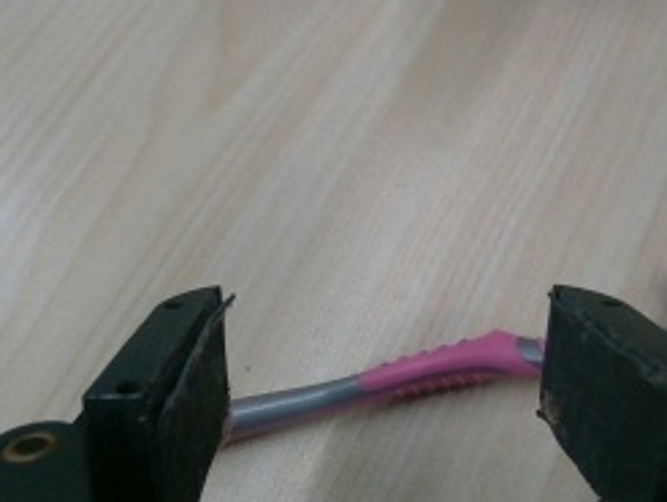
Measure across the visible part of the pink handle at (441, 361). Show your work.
True span ≈ 3.4 cm
Opposite edges: (371, 370), (519, 353)
Span in pixels = √((519 - 371)² + (370 - 353)²) = 149 px
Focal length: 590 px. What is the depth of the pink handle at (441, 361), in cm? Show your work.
Depth = focal length · true span / span in pixels = 590 · 3.4 / 149 = 13.5 cm
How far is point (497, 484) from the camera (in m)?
0.132
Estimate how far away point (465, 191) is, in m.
0.163
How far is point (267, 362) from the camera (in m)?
0.154
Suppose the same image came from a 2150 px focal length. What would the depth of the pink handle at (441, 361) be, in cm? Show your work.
Depth = focal length · true span / span in pixels = 2150 · 3.4 / 149 = 49.1 cm
